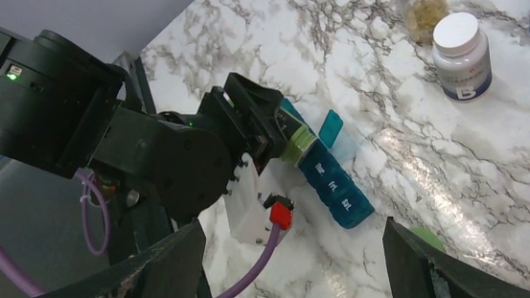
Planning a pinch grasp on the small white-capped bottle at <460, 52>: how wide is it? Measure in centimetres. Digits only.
4.9

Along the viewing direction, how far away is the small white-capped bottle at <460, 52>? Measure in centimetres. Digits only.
33.5

